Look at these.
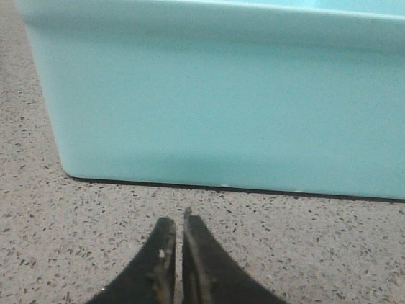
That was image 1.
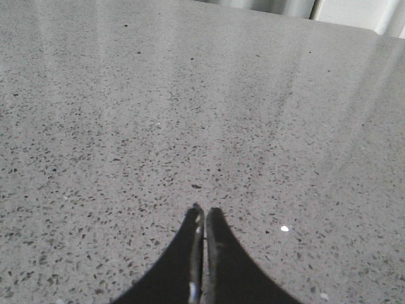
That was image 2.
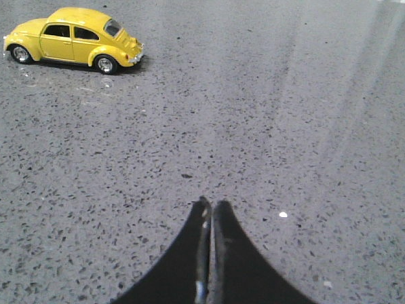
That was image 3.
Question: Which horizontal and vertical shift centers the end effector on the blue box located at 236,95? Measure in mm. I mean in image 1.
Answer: right: 28 millimeters and up: 42 millimeters

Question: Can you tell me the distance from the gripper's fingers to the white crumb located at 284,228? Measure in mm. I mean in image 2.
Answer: 75 millimeters

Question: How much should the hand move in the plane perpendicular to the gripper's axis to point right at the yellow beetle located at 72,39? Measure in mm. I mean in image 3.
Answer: left: 107 millimeters and up: 48 millimeters

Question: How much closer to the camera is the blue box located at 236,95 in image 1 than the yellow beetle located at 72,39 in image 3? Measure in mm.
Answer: 100 millimeters

